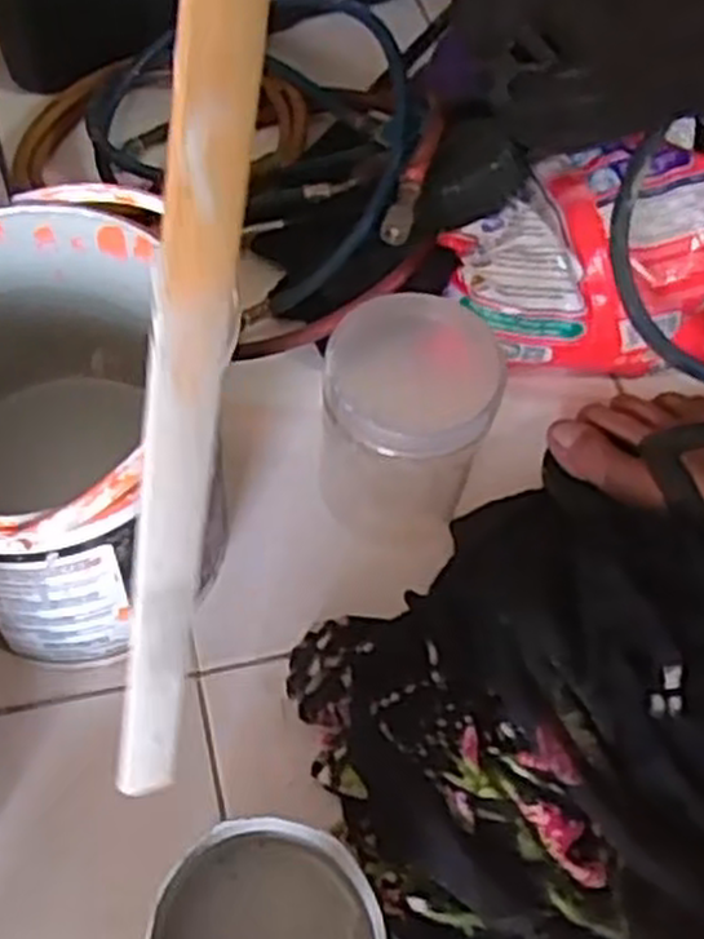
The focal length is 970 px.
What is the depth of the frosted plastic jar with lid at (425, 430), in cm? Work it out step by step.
Opposite edges: (414, 293), (414, 534)
Real size ≈ 13.3 cm
Apparent size = 534 − 293 = 241 px
Distance = focal length × real size ÷ apparent size = 970 × 13.3 ÷ 241 = 53.5 cm
